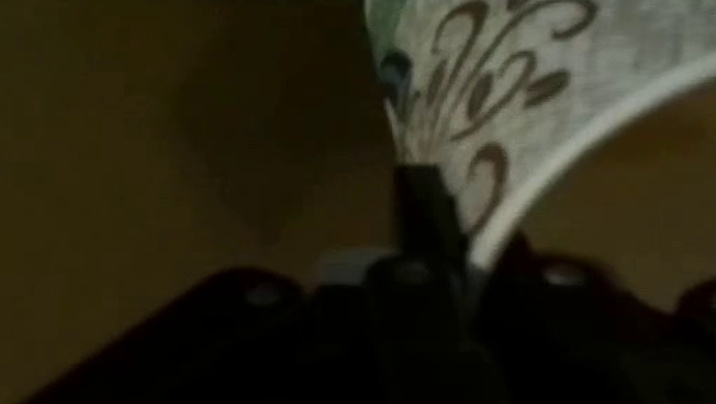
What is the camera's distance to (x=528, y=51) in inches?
6.08

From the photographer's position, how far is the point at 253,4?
0.621m

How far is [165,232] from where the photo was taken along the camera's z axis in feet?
1.687

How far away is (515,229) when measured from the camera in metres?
0.143

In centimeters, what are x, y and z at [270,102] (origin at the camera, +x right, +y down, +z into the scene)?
(-5.0, -5.7, 57.7)

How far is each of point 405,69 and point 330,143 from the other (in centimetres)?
38.0

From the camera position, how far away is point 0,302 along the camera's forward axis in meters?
0.477

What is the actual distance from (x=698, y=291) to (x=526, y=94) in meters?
0.036

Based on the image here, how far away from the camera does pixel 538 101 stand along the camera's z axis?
0.145m

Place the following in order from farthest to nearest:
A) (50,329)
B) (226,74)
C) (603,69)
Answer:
(226,74) → (50,329) → (603,69)

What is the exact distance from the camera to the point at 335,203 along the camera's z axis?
1.771ft

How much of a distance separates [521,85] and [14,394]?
363 millimetres

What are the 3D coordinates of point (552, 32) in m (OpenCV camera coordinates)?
(0.028, -0.025, 0.154)

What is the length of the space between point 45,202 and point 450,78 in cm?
39.1

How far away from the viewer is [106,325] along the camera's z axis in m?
0.478

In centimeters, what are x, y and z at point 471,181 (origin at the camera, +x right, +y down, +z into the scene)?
(1.6, -0.3, 14.9)

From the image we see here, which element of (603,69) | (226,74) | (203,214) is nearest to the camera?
(603,69)

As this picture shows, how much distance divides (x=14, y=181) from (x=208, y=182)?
10.2 centimetres

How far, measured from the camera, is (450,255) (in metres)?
0.142

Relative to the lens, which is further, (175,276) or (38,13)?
(38,13)

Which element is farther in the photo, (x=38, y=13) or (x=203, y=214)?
(x=38, y=13)

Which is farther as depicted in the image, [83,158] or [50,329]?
[83,158]

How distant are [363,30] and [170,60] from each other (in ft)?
0.389
